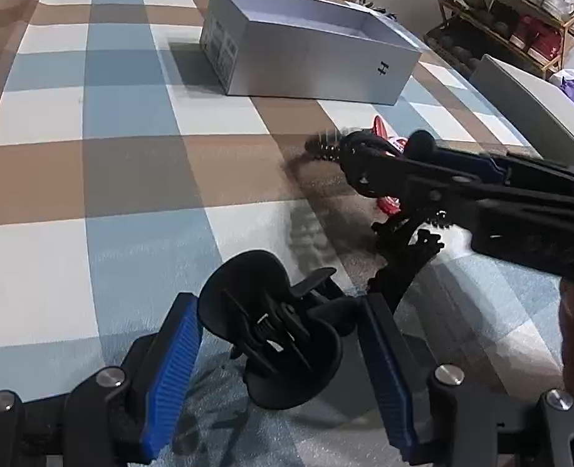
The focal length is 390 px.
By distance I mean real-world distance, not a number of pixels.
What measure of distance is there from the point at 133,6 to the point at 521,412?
1.508 feet

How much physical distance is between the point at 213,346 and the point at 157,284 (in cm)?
3.8

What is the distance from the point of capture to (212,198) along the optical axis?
208 mm

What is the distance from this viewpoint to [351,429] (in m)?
0.148

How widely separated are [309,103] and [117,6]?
0.814 ft

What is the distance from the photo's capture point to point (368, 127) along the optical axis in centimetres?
31.6

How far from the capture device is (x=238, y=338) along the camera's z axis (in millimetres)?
109

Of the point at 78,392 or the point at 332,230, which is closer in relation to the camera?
the point at 78,392

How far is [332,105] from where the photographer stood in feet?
1.051

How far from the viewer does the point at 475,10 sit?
134.6cm

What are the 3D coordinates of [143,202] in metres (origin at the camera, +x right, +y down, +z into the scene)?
(-0.074, -0.015, 0.190)

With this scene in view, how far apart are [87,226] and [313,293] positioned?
11.8 cm

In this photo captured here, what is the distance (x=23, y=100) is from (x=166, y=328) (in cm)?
21.8

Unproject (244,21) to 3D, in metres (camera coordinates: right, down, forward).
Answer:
(-0.029, -0.146, 0.237)

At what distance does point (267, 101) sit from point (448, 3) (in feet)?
5.403

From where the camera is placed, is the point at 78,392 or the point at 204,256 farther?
the point at 204,256

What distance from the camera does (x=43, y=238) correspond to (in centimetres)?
15.5

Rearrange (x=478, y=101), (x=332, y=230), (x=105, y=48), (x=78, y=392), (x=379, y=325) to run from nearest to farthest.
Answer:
1. (x=78, y=392)
2. (x=379, y=325)
3. (x=332, y=230)
4. (x=105, y=48)
5. (x=478, y=101)

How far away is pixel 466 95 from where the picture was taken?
0.484m

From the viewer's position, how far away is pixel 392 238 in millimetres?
222

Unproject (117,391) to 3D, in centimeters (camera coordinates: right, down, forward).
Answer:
(-3.5, 3.4, 7.1)

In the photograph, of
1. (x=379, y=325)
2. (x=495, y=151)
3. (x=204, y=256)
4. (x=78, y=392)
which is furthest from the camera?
(x=495, y=151)

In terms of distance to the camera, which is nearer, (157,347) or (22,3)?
(157,347)
